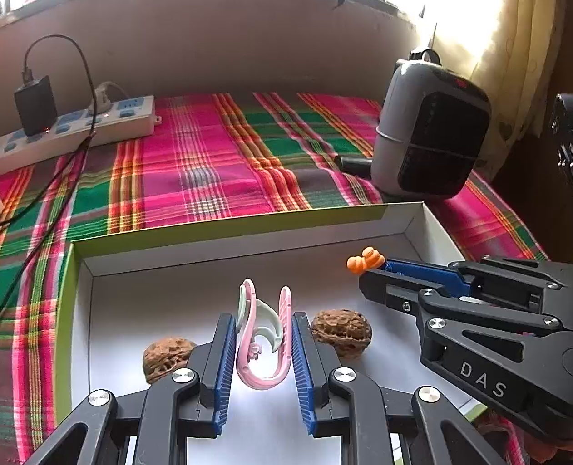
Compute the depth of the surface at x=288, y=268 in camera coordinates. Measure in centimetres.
17.7 cm.
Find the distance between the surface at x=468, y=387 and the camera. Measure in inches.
2.7 in.
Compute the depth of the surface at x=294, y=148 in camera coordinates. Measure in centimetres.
29.3 cm.
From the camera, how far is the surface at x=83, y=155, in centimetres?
22.5 cm.
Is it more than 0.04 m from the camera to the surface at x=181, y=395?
Yes.
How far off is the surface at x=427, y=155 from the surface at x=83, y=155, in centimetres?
33.0 cm.
